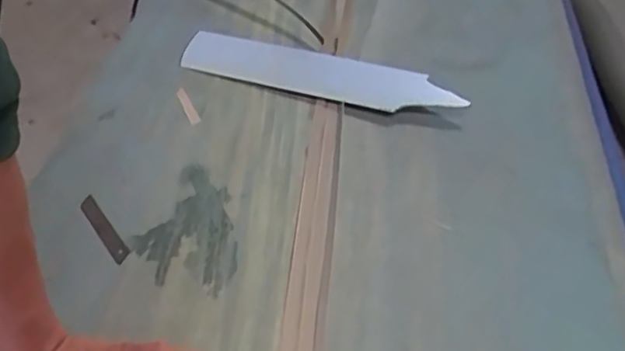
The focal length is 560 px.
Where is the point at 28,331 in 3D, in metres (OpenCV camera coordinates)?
(-0.221, 0.121, 0.437)

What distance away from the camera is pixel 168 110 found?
0.736 metres

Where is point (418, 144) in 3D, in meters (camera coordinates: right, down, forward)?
(0.136, -0.039, 0.720)

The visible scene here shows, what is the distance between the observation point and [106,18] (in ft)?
6.616

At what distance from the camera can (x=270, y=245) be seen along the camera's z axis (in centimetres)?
60.6

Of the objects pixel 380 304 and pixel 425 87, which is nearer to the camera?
pixel 380 304

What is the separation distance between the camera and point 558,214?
2.139 feet

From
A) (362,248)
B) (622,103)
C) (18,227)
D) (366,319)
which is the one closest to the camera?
(18,227)

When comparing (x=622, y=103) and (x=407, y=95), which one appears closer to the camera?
(x=407, y=95)

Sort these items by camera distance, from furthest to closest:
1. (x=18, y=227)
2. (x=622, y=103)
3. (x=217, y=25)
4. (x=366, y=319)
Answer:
(x=622, y=103) → (x=217, y=25) → (x=366, y=319) → (x=18, y=227)

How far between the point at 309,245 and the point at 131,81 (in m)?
0.353

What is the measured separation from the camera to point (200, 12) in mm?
896

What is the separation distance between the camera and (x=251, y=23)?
34.37 inches

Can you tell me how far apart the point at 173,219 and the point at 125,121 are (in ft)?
0.570

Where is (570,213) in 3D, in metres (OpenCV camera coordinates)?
(0.298, 0.044, 0.648)

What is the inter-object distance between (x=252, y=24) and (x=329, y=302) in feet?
1.627

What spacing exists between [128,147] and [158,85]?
114 mm

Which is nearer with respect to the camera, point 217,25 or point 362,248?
point 362,248

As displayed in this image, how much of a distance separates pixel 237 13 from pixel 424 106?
350 millimetres

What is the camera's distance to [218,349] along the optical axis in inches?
20.59

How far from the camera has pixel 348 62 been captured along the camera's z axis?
0.800 meters

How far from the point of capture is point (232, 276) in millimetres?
575

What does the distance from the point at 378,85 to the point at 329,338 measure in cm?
38.3
